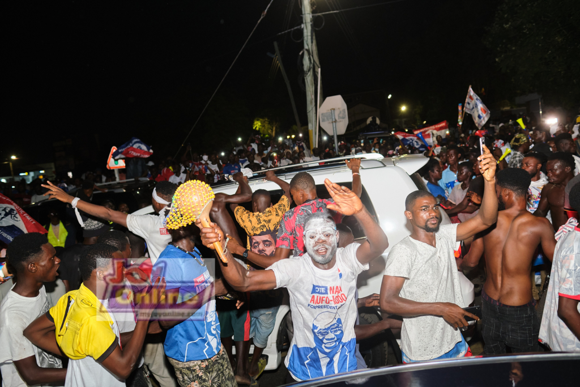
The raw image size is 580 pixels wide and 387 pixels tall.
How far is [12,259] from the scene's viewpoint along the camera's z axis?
9.23ft

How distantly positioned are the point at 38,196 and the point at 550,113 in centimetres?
2414

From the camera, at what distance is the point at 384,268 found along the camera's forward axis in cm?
380

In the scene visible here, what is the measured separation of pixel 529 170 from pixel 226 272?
522 centimetres

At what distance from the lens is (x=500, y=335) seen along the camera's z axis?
3.39 m

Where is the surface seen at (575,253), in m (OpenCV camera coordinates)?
(1.88, 0.40, 2.55)

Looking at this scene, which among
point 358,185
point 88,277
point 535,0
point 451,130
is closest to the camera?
point 88,277

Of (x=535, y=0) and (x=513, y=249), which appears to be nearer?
(x=513, y=249)

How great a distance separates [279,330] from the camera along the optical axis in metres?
4.18

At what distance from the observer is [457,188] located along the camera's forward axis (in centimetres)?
665

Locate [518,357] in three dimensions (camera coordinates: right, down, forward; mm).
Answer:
(1132, 811, 1917)

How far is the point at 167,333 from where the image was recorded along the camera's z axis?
2.93 meters

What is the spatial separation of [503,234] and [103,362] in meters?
3.25

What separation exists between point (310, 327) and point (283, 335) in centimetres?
160

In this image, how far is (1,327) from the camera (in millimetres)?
2688

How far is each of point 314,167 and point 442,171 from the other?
4.10 meters

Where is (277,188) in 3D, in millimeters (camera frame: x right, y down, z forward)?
(-145, -61, 4598)

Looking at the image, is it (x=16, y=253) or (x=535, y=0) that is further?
(x=535, y=0)

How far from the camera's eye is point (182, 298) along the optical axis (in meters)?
2.78

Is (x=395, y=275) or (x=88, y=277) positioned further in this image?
(x=395, y=275)

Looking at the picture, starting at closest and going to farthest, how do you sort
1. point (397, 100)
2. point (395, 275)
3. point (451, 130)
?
1. point (395, 275)
2. point (451, 130)
3. point (397, 100)

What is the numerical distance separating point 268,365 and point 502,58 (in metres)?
18.7

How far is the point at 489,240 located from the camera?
3480 mm
